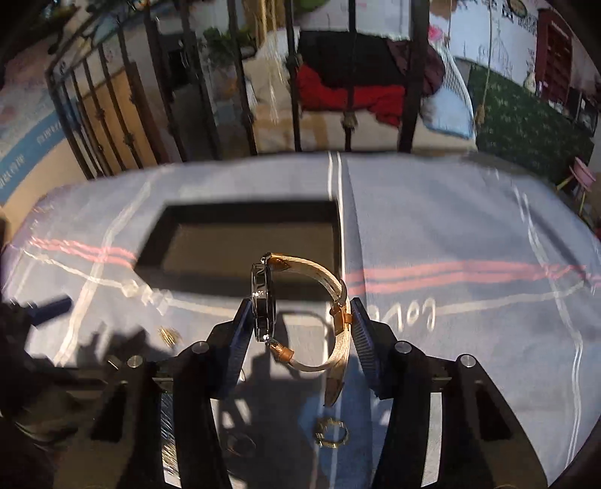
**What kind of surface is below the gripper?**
A bluish-grey cloth with pink and white stripes

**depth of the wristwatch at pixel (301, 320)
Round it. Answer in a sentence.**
In camera coordinates, the wristwatch at pixel (301, 320) has a depth of 0.19 meters.

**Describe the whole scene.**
Two dark gripper fingers hold a watch with a gold-coloured band above a bluish-grey striped cloth. A shallow dark tray sits behind it, and a few small gold-coloured pieces, including a ring-shaped one, lie on the cloth. Beyond a black metal railing there is a cluttered room with red and dark fabric piled up.

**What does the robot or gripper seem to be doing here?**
Picking up or moving a wristwatch

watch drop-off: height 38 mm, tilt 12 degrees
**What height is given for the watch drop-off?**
38 mm

